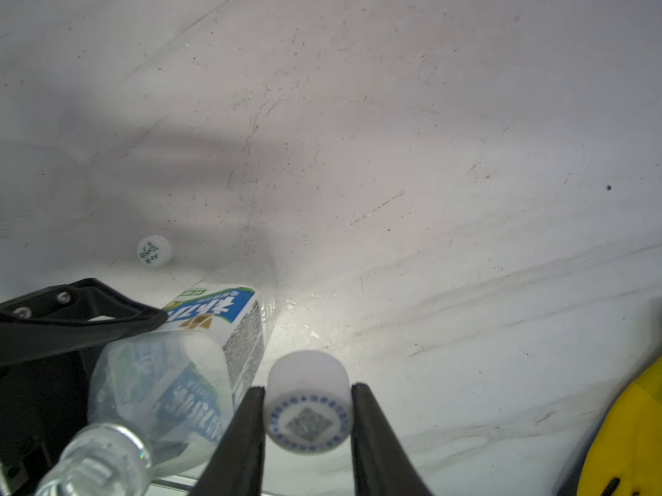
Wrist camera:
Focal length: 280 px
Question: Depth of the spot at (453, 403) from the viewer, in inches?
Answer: About 11.4 in

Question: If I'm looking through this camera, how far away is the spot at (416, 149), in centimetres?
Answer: About 25.1 cm

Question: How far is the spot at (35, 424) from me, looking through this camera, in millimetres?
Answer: About 135 mm

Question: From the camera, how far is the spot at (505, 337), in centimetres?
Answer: About 27.7 cm

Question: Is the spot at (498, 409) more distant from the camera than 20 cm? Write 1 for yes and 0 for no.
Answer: 1

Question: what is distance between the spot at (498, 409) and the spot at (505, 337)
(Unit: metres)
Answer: About 0.069 m

